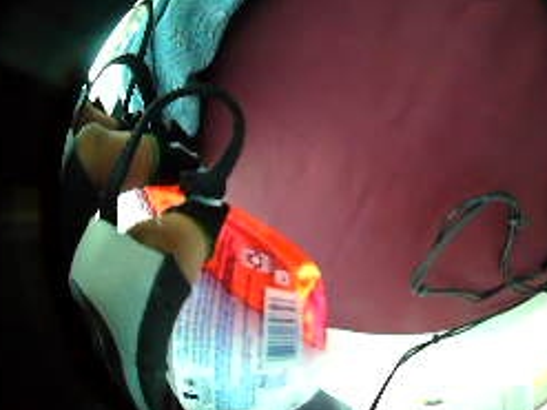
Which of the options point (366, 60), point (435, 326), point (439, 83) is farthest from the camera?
point (435, 326)

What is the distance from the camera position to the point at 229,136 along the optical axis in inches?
6.23

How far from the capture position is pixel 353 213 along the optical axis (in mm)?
123

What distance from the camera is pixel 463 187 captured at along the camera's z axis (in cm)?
5.9

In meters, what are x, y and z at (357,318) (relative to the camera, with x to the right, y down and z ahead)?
(0.123, 0.191, 0.219)

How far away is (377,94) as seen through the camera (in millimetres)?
71

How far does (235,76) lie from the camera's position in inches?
4.77

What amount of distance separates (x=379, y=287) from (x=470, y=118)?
0.186 metres

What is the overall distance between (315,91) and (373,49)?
45mm

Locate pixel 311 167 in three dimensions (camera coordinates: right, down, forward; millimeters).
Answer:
(28, -29, 124)

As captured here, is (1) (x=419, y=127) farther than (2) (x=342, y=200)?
No

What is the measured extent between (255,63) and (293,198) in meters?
0.118

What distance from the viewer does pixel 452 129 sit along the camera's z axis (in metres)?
0.051

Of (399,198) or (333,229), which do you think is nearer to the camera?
(399,198)

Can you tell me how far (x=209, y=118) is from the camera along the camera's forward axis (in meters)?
0.162

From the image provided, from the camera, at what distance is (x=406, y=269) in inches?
4.70

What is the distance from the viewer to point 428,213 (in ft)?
0.275

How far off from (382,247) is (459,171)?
9.0 cm

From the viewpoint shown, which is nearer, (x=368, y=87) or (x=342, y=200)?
(x=368, y=87)

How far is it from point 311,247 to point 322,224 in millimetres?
38

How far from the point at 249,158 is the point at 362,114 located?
106 millimetres

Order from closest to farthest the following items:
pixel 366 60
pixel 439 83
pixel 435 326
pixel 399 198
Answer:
pixel 439 83 < pixel 366 60 < pixel 399 198 < pixel 435 326

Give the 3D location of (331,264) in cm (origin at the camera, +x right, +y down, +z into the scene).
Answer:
(6.1, 6.8, 17.5)
